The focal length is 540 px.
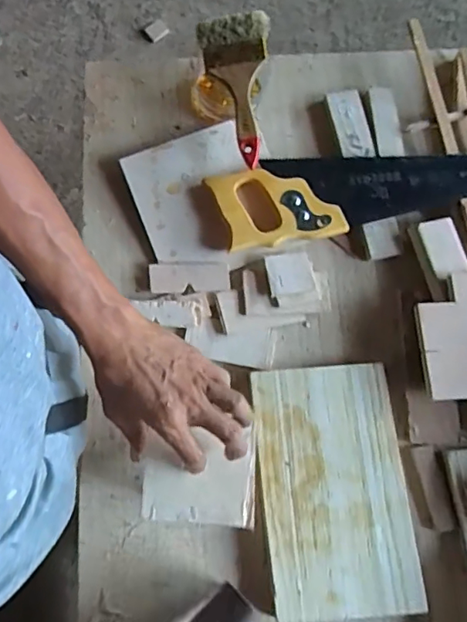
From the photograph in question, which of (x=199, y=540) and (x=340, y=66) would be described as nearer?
(x=199, y=540)

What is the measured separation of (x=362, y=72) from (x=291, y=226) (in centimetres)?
24.7

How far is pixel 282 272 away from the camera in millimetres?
614

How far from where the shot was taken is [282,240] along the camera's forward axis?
2.031 feet

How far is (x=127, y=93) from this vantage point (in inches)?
26.09

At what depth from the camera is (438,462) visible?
0.605 meters

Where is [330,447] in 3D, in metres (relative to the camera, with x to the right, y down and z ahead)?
(0.094, 0.133, 0.571)

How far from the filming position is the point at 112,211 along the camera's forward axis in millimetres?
627

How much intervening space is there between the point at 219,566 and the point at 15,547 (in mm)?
223

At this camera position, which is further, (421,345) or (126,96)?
(126,96)

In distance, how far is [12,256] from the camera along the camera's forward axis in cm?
39.4

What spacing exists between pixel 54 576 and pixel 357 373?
1047mm

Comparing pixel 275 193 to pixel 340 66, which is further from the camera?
pixel 340 66

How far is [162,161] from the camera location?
0.623m

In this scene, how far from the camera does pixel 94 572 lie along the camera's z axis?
545 mm

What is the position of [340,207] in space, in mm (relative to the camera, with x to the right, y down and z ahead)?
(119, -122, 619)

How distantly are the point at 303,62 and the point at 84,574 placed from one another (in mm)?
659

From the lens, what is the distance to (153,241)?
617 mm

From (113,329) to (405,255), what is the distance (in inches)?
14.66

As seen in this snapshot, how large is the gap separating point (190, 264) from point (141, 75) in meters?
0.268

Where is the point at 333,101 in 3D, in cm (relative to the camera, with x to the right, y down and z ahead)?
(12.3, -26.8, 66.9)
